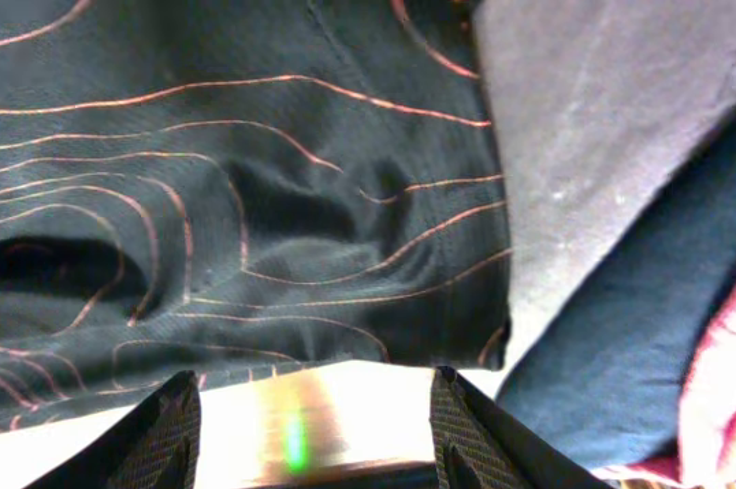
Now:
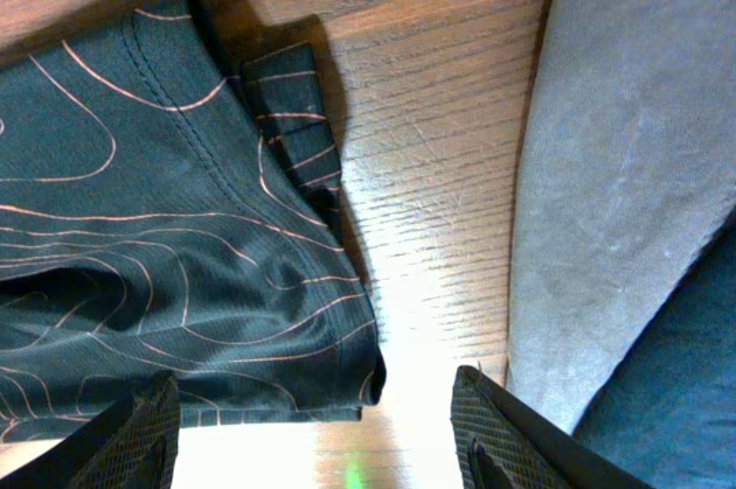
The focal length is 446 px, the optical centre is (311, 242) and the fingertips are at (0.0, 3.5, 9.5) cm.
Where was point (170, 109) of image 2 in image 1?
out of view
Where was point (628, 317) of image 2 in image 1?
[569, 272]
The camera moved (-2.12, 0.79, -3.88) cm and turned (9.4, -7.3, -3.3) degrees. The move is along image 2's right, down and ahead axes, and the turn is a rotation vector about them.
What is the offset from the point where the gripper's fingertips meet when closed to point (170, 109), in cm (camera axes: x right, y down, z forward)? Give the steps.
In image 1: out of view, so can't triangulate
Depth ≈ 11.1 cm
Right of the camera = (x − centre x) × depth / focal length = (170 − 311) × 11.1 / 446 = -3.5 cm
Down from the camera = (y − centre y) × depth / focal length = (109 − 242) × 11.1 / 446 = -3.3 cm
From the fingertips = (right, down, depth) − fingertips = (-3.5, -3.3, 11.1) − (0.0, 3.5, 9.5) = (-3.5, -6.8, 1.6) cm
Between the fingers? no
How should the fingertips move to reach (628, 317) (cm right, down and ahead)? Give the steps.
In image 1: (569, 272)
Lens distortion: small
With the camera's turn undone = (569, 272) rotated by (-9.4, 7.3, 3.3) degrees = (656, 372)
Shift in y = 372 − 317 = 55 px
Pixels from centre = 372 − 242 = 130 px
Depth = (focal length × move down − pixels from centre × move ahead) / shift = (446 × 0.79 − 130 × (-3.88)) / 55 = (352.34 − (-504.4)) / 55 = 856.74 / 55 = 15.6 cm
Right of the camera = (x − centre x) × depth / focal length = (628 − 311) × 15.6 / 446 = 11.1 cm
Down from the camera = (y − centre y) × depth / focal length = (317 − 242) × 15.6 / 446 = 2.6 cm
From the fingertips = (right, down, depth) − fingertips = (11.1, 2.6, 15.6) − (0.0, 3.5, 9.5) = (11.1, -0.9, 6.1) cm
Between the fingers? no
